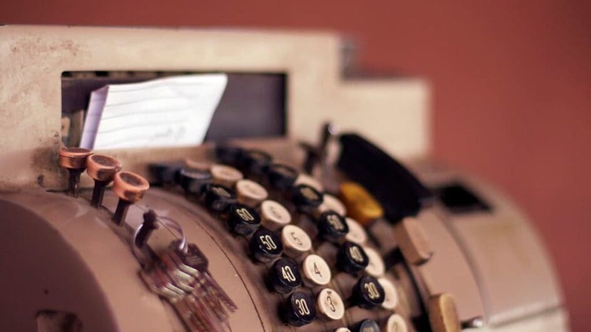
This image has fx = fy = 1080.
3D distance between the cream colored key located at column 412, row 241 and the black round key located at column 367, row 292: 5.9 cm.
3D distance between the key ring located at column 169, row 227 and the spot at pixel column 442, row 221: 20.5 cm.
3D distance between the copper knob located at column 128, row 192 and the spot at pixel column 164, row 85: 10.8 cm.
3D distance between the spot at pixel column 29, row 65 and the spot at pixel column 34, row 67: 0.3 cm.
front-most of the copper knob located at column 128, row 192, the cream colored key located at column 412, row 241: The copper knob.
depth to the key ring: 51.3 cm.
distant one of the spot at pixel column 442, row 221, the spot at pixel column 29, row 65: The spot at pixel column 442, row 221.
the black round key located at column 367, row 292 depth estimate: 54.0 cm.
